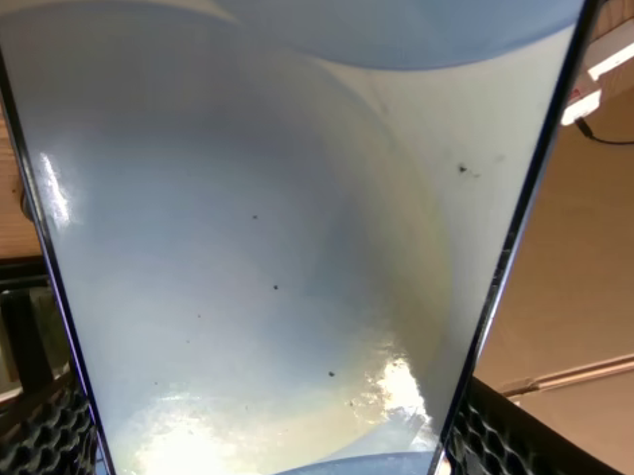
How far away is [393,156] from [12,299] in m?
0.41

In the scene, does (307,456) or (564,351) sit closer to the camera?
(307,456)

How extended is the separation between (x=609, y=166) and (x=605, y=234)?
4.88 inches

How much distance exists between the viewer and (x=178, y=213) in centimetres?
6.3

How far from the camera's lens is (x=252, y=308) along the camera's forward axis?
73mm

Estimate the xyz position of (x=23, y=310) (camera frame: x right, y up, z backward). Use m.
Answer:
(-0.259, -0.064, -0.362)

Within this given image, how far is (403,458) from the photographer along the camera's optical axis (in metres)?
0.09

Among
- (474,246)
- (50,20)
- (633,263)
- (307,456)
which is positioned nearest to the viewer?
(50,20)

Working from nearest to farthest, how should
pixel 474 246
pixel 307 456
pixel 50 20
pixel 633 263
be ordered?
pixel 50 20, pixel 474 246, pixel 307 456, pixel 633 263

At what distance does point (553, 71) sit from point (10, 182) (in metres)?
0.29

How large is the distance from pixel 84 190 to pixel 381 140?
43 millimetres

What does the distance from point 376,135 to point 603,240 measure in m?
0.93

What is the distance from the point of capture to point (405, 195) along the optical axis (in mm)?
66

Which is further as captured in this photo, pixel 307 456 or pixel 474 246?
pixel 307 456

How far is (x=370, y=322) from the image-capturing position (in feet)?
0.25

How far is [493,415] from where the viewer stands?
0.253 ft

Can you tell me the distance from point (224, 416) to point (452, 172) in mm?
61

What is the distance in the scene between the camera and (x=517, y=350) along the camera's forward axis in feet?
3.01

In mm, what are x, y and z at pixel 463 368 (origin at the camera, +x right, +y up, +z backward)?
(27, -24, -83)

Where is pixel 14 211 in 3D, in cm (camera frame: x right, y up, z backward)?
(-20.8, 1.8, -28.2)

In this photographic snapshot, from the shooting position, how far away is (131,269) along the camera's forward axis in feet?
0.22

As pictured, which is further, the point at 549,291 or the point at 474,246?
the point at 549,291

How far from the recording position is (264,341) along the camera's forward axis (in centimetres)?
7.6
